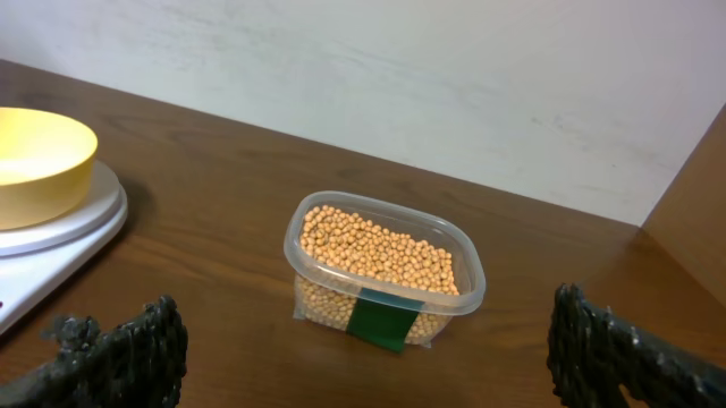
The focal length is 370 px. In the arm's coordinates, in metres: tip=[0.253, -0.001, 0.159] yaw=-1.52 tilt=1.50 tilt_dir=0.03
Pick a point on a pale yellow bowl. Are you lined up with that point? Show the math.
Pale yellow bowl: pixel (49, 143)
Going straight down, the gripper lands: below the image
Gap right in the image: about -0.245 m
Gap up in the image: about 0.223 m
Image right, in the arm's axes = (cos(yaw), sin(yaw)) = (cos(-1.52), sin(-1.52)) = (0.051, -0.999)
Image up, in the arm's axes = (-sin(yaw), cos(yaw)) = (0.999, 0.051)
Move = gap right * image right + gap up * image up = -0.245 * (0.051, -0.999) + 0.223 * (0.999, 0.051) = (0.210, 0.256) m
Target = tip + move = (0.253, -0.001) + (0.210, 0.256) = (0.463, 0.255) m
Length of the move = sqrt(0.210^2 + 0.256^2) = 0.331 m
Lined up (within 0.02 m)? 0.331 >= 0.02, so no
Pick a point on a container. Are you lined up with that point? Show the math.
Container: pixel (326, 281)
Going straight down, the gripper lands: below the image
Gap right in the image: about 0.000 m
Gap up in the image: about 0.128 m
Image right, in the arm's axes = (cos(yaw), sin(yaw)) = (cos(-1.52), sin(-1.52)) = (0.051, -0.999)
Image up, in the arm's axes = (-sin(yaw), cos(yaw)) = (0.999, 0.051)
Move = gap right * image right + gap up * image up = 0.000 * (0.051, -0.999) + 0.128 * (0.999, 0.051) = (0.128, 0.007) m
Target = tip + move = (0.253, -0.001) + (0.128, 0.007) = (0.381, 0.006) m
Length of the move = sqrt(0.128^2 + 0.007^2) = 0.128 m
Lined up (within 0.02 m)? 0.128 >= 0.02, so no
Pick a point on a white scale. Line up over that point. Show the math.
White scale: pixel (47, 249)
Going straight down, the gripper lands: below the image
Gap right in the image: about -0.201 m
Gap up in the image: about 0.147 m
Image right, in the arm's axes = (cos(yaw), sin(yaw)) = (cos(-1.52), sin(-1.52)) = (0.051, -0.999)
Image up, in the arm's axes = (-sin(yaw), cos(yaw)) = (0.999, 0.051)
Move = gap right * image right + gap up * image up = -0.201 * (0.051, -0.999) + 0.147 * (0.999, 0.051) = (0.137, 0.208) m
Target = tip + move = (0.253, -0.001) + (0.137, 0.208) = (0.390, 0.207) m
Length of the move = sqrt(0.137^2 + 0.208^2) = 0.249 m
Lined up to begin with (within 0.02 m)? 0.249 >= 0.02, so no
